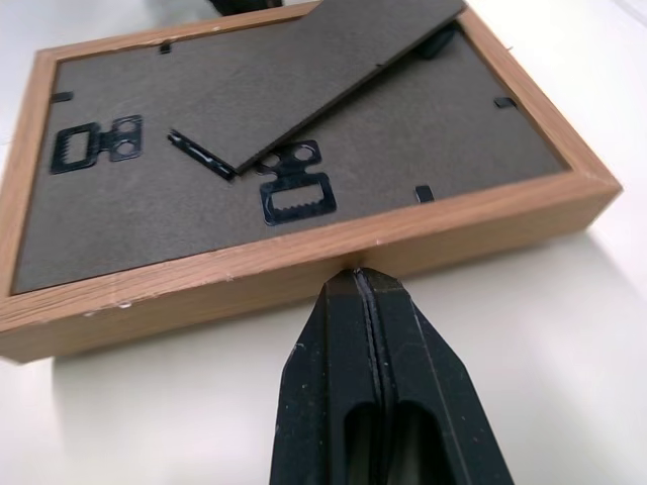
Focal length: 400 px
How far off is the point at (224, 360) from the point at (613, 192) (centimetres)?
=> 11.4 centimetres
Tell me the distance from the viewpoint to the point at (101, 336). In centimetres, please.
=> 9.6 centimetres
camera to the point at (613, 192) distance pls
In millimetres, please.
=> 103 millimetres
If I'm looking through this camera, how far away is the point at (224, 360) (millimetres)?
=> 112 millimetres
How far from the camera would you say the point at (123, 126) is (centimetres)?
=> 13.1 centimetres
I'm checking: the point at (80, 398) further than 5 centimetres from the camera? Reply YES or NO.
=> YES
